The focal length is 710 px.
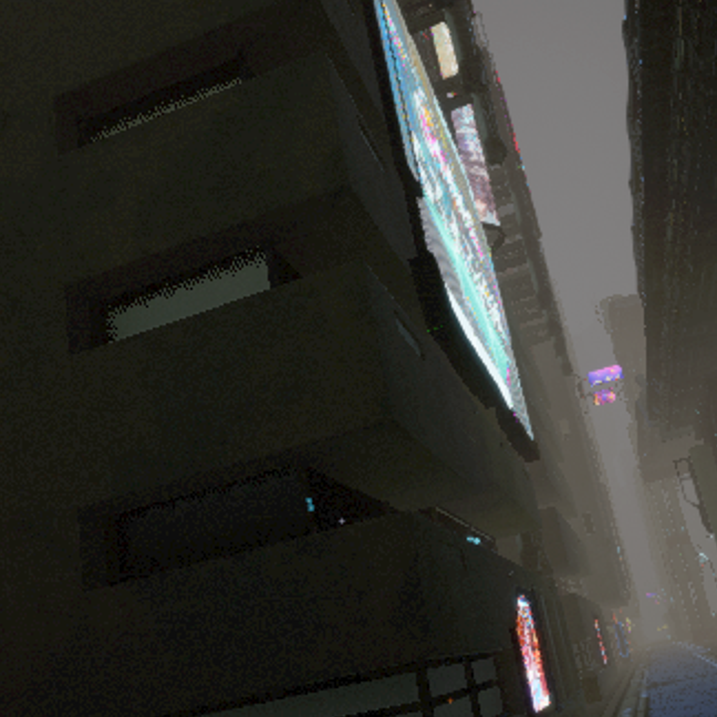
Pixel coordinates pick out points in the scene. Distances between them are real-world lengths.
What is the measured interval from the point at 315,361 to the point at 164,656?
3623mm

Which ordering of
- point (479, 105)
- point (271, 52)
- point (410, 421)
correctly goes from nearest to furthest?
1. point (410, 421)
2. point (271, 52)
3. point (479, 105)

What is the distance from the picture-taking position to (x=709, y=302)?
68.7 ft

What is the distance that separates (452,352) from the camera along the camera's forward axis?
38.5ft

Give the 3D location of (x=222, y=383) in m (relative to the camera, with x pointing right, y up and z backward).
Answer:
(-1.53, -0.36, -8.62)

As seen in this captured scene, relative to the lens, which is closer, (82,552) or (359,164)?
(82,552)

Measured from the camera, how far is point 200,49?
10939 mm

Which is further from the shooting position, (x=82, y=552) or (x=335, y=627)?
(x=82, y=552)

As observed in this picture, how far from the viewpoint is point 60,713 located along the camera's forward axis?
25.9 feet

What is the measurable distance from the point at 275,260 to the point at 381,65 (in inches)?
162

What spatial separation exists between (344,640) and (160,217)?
5873 millimetres

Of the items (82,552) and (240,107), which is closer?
(82,552)

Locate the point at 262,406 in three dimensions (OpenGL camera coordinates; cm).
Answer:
(-105, -59, -831)

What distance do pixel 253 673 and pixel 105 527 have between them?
2.95 m

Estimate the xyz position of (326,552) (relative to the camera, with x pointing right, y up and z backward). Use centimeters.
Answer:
(-33, -206, -737)

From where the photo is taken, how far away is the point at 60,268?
33.6 ft

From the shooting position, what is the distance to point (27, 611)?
28.0 feet

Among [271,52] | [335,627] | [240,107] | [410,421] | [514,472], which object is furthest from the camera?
[514,472]

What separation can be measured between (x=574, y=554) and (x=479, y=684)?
1817 centimetres

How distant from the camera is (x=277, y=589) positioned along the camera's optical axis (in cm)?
743

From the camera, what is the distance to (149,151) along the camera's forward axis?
1036 centimetres

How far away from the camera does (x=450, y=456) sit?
9798mm

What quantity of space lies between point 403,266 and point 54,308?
4627 millimetres
